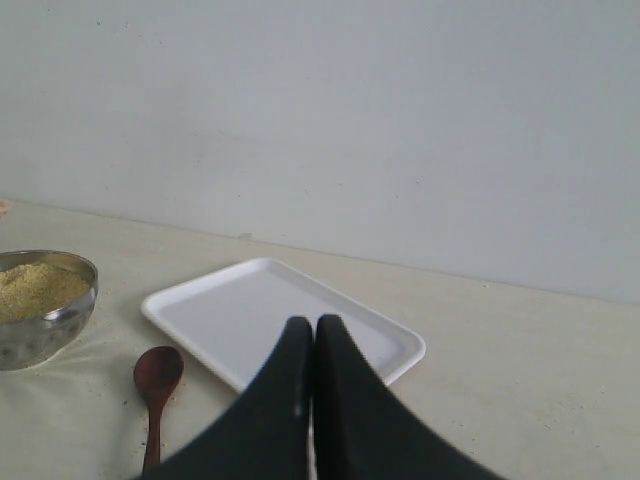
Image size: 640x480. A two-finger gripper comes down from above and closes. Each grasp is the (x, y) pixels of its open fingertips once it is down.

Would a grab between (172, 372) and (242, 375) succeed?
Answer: No

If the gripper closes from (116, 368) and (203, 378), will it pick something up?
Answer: Yes

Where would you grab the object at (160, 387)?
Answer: [[122, 375], [193, 380]]

